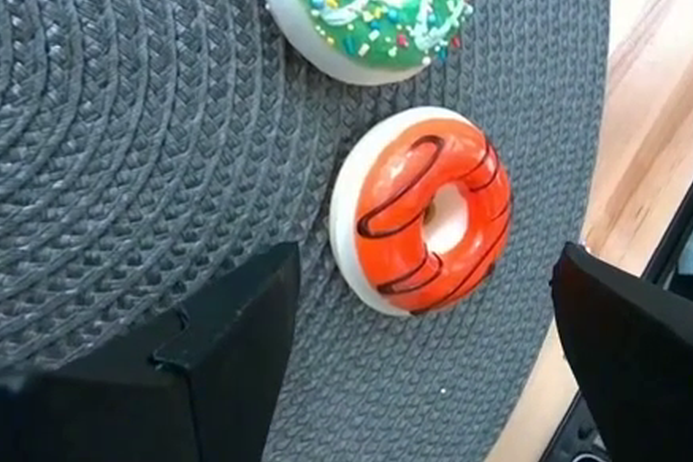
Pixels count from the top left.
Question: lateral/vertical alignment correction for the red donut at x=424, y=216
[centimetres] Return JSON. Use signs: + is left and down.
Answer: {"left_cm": 0.2, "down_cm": -0.8}

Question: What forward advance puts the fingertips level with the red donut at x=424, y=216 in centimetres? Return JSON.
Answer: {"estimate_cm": 1.1}

